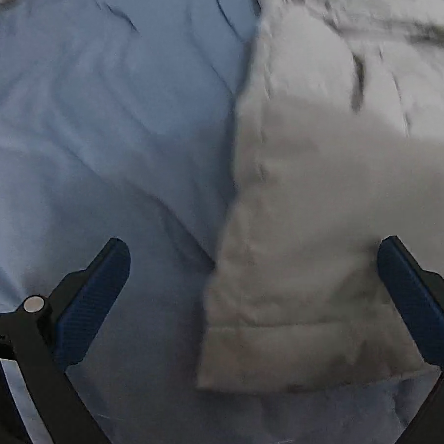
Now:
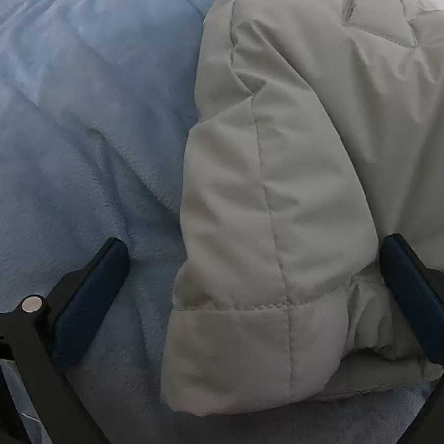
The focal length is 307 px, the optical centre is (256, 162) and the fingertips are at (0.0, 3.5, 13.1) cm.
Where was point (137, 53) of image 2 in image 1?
[174, 124]
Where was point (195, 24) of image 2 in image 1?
[224, 99]
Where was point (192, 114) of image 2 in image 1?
[228, 187]
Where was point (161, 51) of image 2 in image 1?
[195, 124]
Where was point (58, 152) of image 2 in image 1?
[110, 207]
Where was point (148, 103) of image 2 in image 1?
[189, 173]
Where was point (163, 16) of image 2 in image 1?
[193, 85]
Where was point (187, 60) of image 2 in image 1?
[220, 136]
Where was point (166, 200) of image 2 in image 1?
[200, 241]
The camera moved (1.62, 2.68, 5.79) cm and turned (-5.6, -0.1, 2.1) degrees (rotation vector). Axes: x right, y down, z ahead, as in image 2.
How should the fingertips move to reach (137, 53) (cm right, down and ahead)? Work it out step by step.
In image 1: (174, 124)
Lens distortion: too large to triangulate
Depth by eye ≈ 22.3 cm
Right of the camera ≈ -9.6 cm
Down from the camera ≈ -8.8 cm
From the fingertips = (right, down, depth) − fingertips = (-9.6, -8.8, 22.3) − (0.0, 3.5, 13.1) = (-9.6, -12.3, 9.2) cm
Between the fingers? no
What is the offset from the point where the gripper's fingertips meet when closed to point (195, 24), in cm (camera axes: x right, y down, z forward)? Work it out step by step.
In image 1: (224, 99)
Lens distortion: too large to triangulate
Depth by eye ≈ 25.4 cm
Right of the camera ≈ -5.6 cm
Down from the camera ≈ -12.4 cm
From the fingertips = (right, down, depth) − fingertips = (-5.6, -12.4, 25.4) − (0.0, 3.5, 13.1) = (-5.6, -15.9, 12.3) cm
Between the fingers? no
